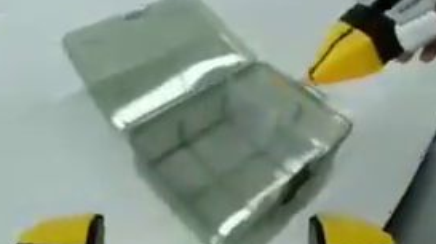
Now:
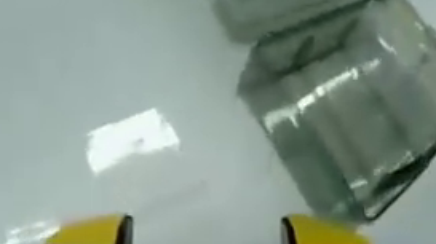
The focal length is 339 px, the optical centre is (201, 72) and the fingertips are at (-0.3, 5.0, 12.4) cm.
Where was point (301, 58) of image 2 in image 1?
[184, 136]
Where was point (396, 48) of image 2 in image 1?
[270, 107]
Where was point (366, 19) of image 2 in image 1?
[234, 92]
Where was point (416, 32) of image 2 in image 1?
[286, 89]
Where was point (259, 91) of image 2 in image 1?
[152, 169]
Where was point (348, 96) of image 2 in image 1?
[231, 157]
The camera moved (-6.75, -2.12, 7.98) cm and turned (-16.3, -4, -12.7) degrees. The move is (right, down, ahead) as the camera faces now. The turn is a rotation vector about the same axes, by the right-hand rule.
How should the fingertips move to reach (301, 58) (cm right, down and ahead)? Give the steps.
Same point in image 1: (184, 136)
Lens distortion: small
Corrected for the turn = (184, 136) rotated by (16.3, 4, 12.7) degrees = (205, 37)
Disparity in x = 205 - 301 = -96 px
Pixels from centre = 205 - 201 = 4 px
Depth = (focal length * move right - pixels from centre * move ahead) / disparity = (339 * (-6.75) - 4 * 7.98) / (-96) = (-2288.25 - 31.92) / (-96) = -2320.17 / (-96) = 24.2 cm
Right of the camera ~ 7.3 cm
Down from the camera ~ -1.0 cm
From the fingertips = (right, down, depth) - fingertips = (7.3, -1.0, 24.2) - (-0.3, 5.0, 12.4) = (7.6, -6.0, 11.8) cm
Is that point where the fingertips would close? no
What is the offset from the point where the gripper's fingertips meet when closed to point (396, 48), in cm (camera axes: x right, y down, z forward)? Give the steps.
Same point in image 1: (270, 107)
Lens distortion: too large to triangulate
Depth ~ 26.1 cm
Right of the camera ~ 17.1 cm
Down from the camera ~ -2.0 cm
From the fingertips = (right, down, depth) - fingertips = (17.1, -2.0, 26.1) - (-0.3, 5.0, 12.4) = (17.4, -7.0, 13.7) cm
Is that point where the fingertips would close? no
